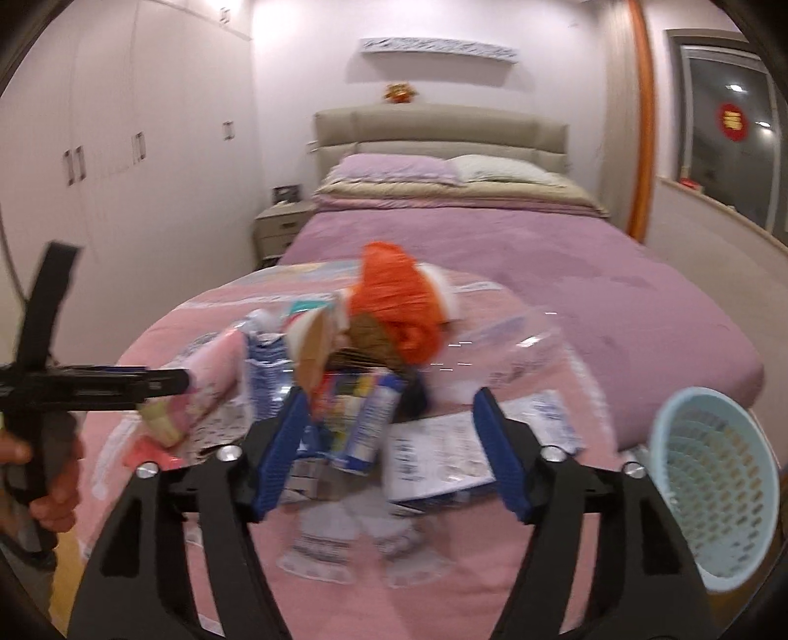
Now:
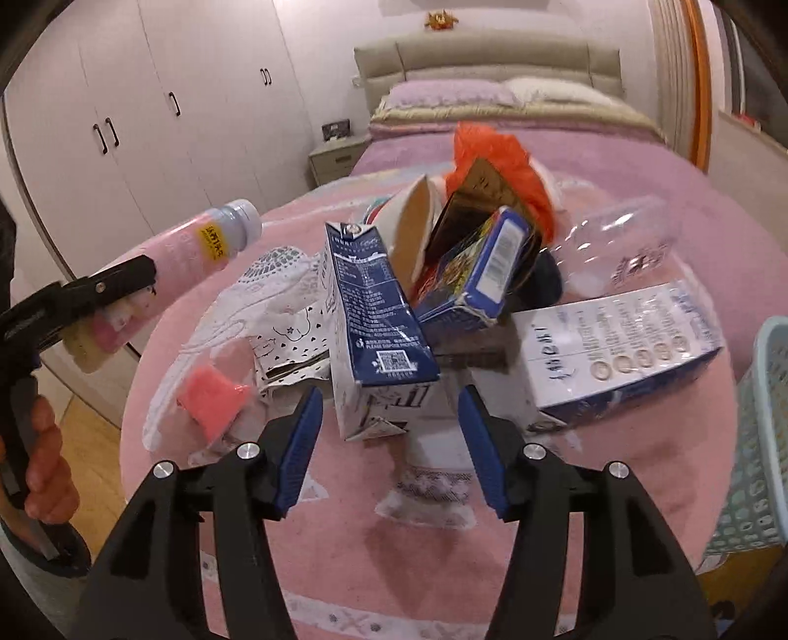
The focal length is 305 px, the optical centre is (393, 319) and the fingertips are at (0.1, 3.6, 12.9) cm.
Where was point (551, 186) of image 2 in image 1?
[451, 297]
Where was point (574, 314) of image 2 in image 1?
[435, 428]
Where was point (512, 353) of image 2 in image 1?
[382, 456]
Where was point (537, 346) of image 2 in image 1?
[397, 453]
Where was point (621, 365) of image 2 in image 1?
[471, 469]
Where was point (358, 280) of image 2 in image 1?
[266, 382]
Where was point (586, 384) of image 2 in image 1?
[434, 485]
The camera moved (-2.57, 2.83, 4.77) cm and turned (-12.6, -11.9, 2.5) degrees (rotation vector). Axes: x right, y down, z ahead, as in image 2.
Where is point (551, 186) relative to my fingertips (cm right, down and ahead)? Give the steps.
Same point in image 1: (451, 297)
Lens distortion: too large to triangulate
Depth: about 22.9 cm
Right of the camera: about 14.3 cm
Down from the camera: about -12.0 cm
From the fingertips = (right, down, depth) - fingertips = (14.3, -12.0, 22.9) - (0.1, 3.6, 12.9) = (14.2, -15.6, 10.0) cm
Is that point where the fingertips would close? no
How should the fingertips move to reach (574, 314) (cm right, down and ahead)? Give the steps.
Same point in image 1: (435, 428)
Lens distortion: too large to triangulate
Depth: about 13.5 cm
Right of the camera: about 9.2 cm
Down from the camera: about -0.2 cm
From the fingertips = (right, down, depth) - fingertips = (9.2, -0.2, 13.5) - (0.1, 3.6, 12.9) = (9.1, -3.8, 0.6) cm
Is that point where the fingertips would close? no
